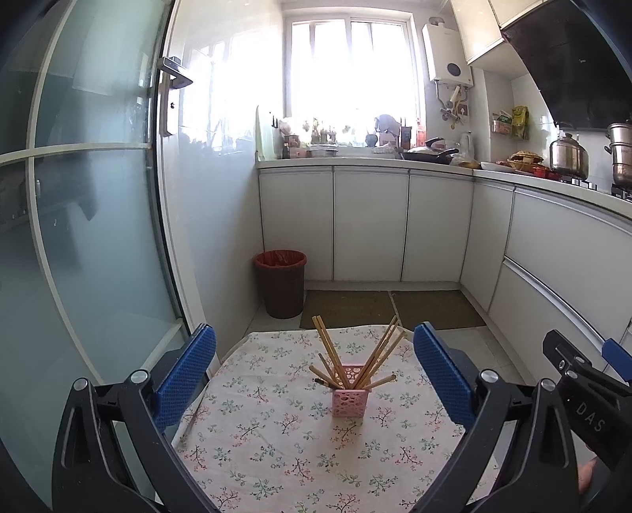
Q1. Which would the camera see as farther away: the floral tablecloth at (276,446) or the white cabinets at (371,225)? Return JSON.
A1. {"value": "white cabinets"}

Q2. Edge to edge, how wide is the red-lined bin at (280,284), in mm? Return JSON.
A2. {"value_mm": 244}

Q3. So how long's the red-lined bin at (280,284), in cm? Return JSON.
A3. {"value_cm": 37.0}

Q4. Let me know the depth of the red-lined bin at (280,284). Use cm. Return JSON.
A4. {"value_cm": 114.1}

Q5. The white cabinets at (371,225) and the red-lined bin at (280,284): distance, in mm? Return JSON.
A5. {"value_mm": 570}

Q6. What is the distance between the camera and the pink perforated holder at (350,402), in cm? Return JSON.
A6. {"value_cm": 41.2}

